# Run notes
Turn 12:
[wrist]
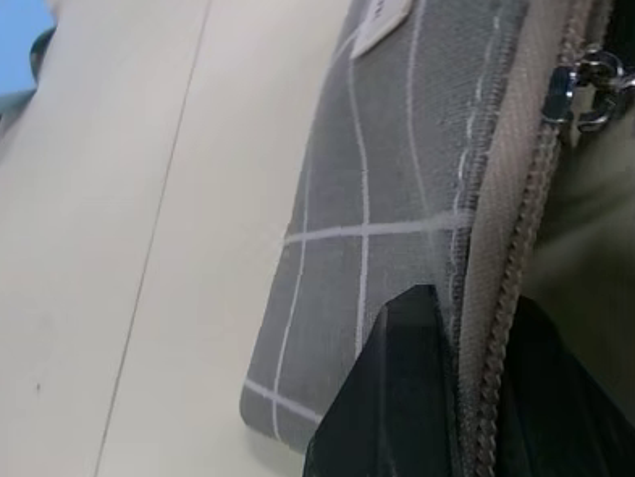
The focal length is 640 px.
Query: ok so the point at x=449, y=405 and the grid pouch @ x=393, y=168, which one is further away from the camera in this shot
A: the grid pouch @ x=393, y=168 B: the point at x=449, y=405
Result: A
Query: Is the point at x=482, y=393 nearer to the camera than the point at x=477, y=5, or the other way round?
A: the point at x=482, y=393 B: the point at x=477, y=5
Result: A
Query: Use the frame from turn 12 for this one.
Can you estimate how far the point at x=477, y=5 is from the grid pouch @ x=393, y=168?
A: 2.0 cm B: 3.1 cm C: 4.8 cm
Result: B
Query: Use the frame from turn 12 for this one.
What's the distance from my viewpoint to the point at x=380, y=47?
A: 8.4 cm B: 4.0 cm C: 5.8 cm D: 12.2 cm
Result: D
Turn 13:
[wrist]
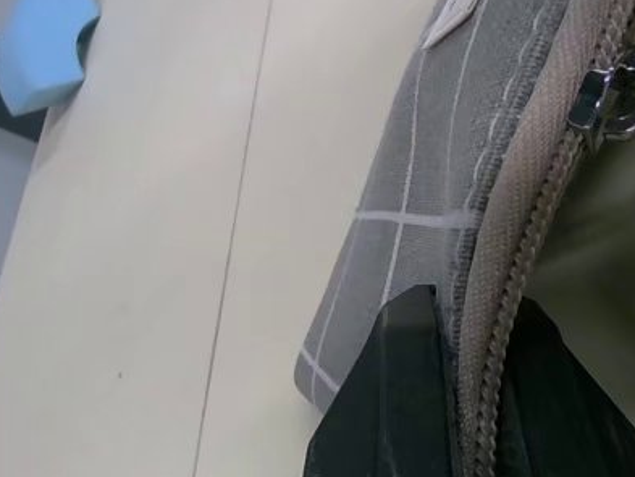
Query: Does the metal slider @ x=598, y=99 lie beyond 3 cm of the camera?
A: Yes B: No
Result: A
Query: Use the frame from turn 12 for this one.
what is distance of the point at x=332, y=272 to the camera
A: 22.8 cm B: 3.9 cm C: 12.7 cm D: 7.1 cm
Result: C
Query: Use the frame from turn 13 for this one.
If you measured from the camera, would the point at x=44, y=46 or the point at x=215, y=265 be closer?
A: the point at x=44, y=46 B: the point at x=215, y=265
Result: B
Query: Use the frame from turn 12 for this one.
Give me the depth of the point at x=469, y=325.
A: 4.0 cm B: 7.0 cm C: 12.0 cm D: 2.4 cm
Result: B
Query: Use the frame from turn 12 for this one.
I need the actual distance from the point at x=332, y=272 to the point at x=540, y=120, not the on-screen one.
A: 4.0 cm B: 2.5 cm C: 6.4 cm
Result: C
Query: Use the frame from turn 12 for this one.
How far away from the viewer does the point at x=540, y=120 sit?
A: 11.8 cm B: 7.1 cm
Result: B
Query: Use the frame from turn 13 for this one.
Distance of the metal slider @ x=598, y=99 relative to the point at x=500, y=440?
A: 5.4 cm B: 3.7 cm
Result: B
